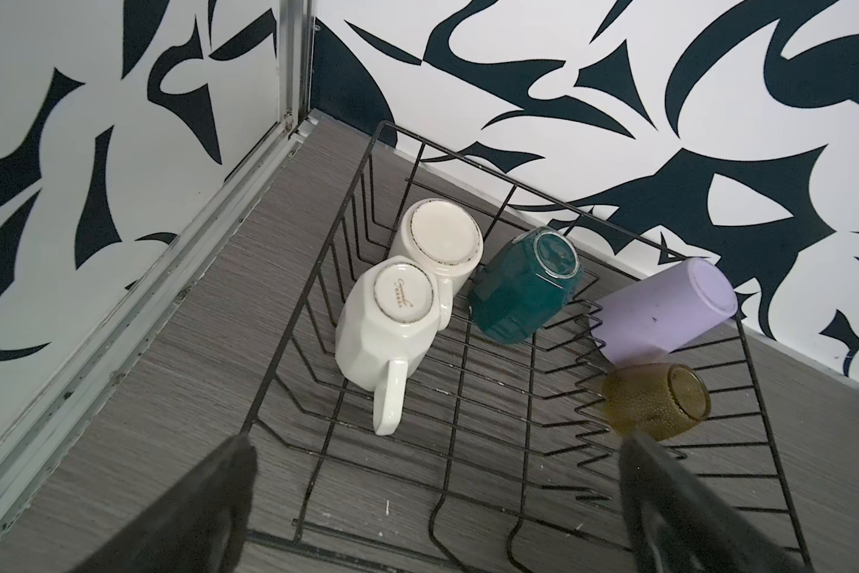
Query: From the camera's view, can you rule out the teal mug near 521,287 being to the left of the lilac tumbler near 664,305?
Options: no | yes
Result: no
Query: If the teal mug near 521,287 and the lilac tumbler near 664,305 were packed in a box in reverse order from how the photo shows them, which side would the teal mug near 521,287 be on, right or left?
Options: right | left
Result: right
